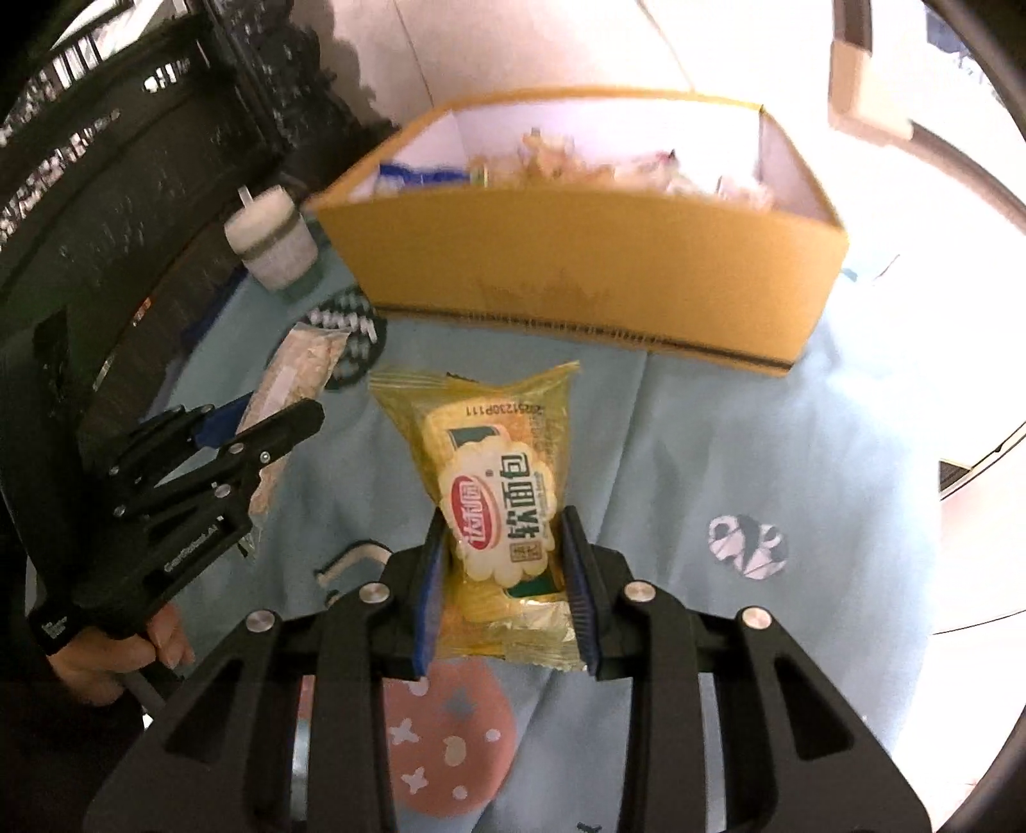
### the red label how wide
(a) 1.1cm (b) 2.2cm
a

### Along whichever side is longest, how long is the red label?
2.0cm

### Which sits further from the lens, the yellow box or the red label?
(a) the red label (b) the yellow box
b

